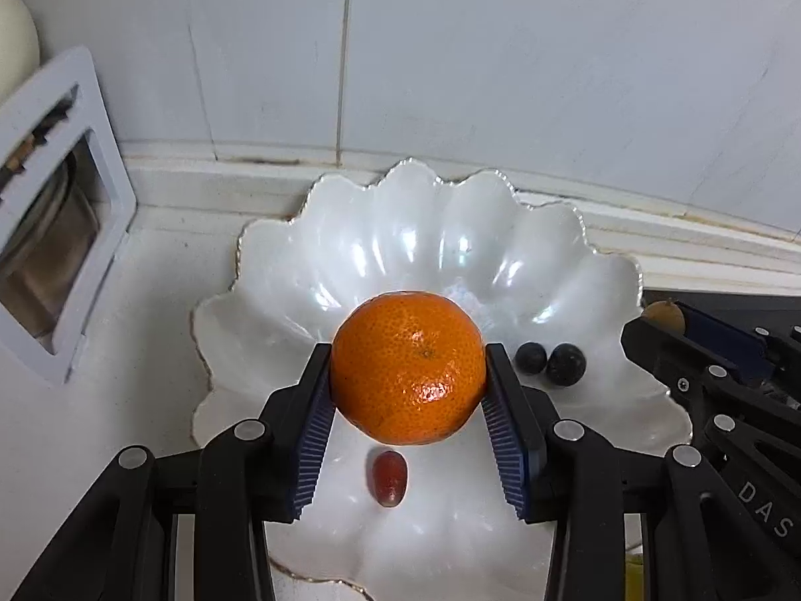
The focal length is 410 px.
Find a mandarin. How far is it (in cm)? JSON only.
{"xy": [407, 354], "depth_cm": 9.8}
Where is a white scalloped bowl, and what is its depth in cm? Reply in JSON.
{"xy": [436, 558], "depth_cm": 16.5}
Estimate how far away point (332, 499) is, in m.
0.181
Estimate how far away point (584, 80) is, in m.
0.252
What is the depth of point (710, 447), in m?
0.073
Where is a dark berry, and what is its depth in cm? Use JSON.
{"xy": [565, 368], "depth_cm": 24.4}
